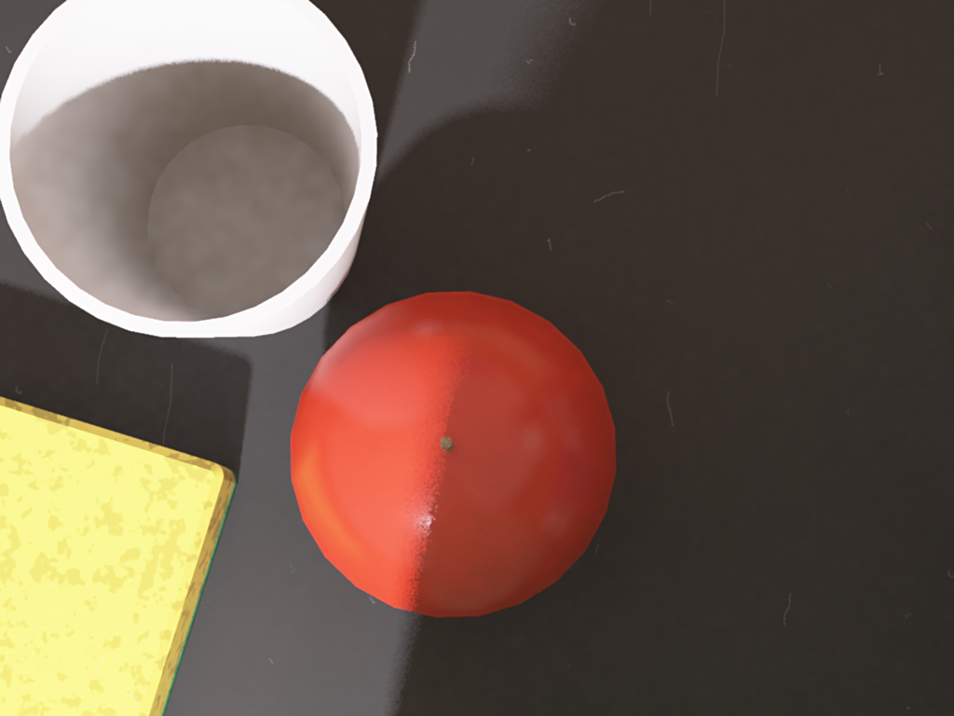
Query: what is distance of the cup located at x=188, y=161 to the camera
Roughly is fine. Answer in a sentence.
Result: Relative to the camera, the cup located at x=188, y=161 sits at a depth of 0.64 m.
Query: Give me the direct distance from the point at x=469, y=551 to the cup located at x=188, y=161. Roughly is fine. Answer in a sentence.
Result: distance from the point at x=469, y=551 to the cup located at x=188, y=161 is roughly 0.13 m
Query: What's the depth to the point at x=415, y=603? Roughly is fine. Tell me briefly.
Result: The depth at the point at x=415, y=603 is 0.59 m.
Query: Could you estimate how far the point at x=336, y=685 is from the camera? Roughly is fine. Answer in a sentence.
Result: The z-distance from the camera to the point at x=336, y=685 is 0.63 m.
